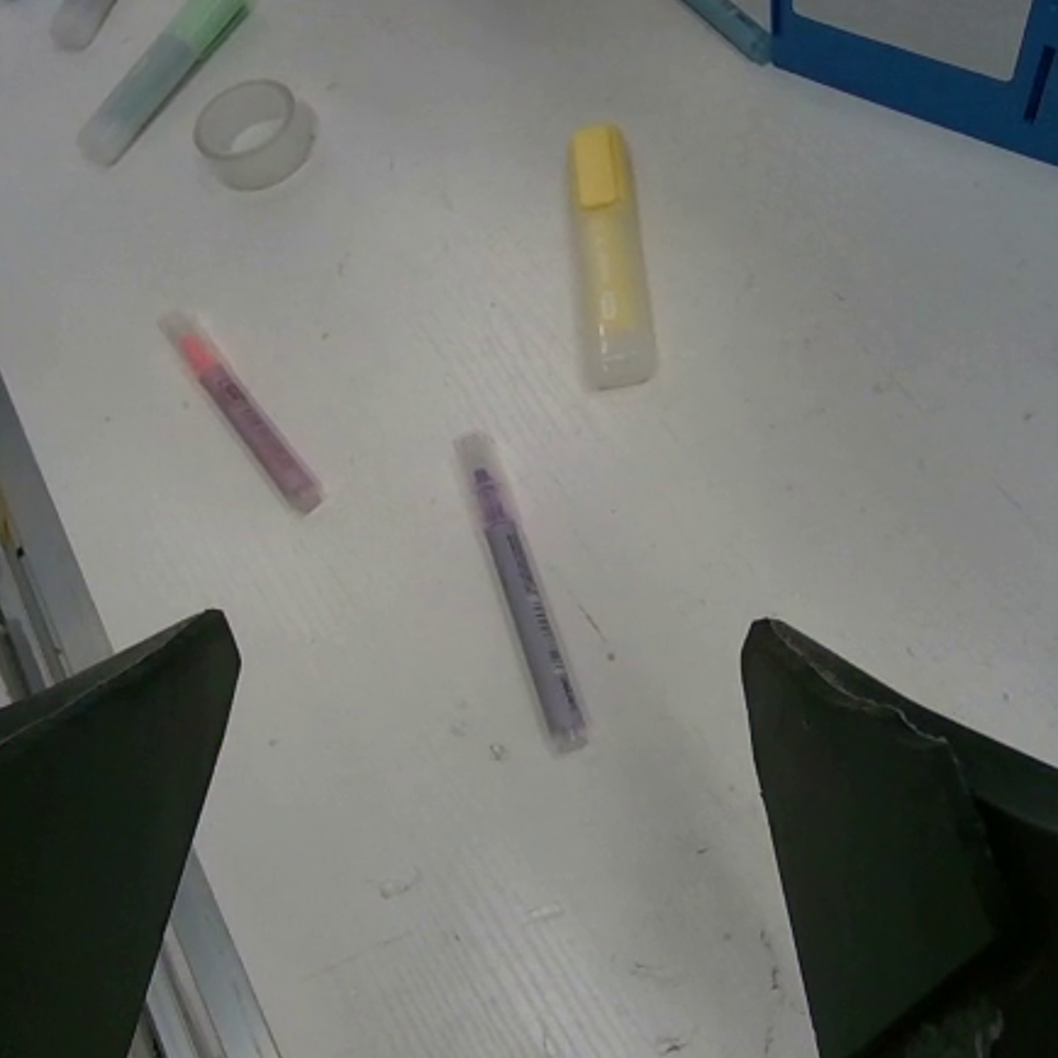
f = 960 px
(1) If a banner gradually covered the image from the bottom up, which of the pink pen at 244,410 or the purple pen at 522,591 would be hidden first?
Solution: the purple pen
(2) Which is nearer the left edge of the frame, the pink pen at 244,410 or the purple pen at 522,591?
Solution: the pink pen
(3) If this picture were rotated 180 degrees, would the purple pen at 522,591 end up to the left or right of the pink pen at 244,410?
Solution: left
